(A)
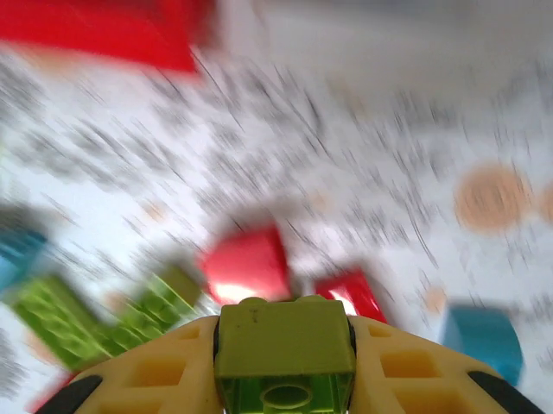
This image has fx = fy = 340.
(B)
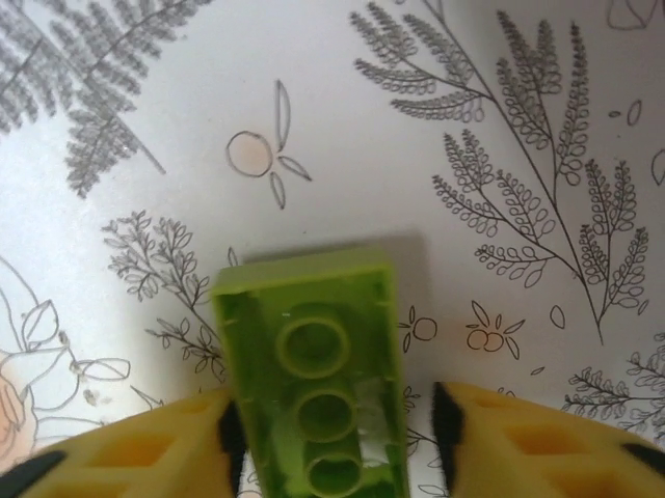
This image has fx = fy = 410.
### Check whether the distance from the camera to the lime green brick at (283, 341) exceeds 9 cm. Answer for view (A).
no

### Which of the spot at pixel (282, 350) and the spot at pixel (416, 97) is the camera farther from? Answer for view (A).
spot at pixel (416, 97)

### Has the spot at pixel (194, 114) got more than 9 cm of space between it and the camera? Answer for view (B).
no

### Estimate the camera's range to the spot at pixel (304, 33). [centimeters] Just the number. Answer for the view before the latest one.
17.4

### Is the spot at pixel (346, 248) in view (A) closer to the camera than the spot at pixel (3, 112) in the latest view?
no

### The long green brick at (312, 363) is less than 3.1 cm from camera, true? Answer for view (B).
no

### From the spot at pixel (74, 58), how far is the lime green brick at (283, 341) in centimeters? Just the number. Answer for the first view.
19.8

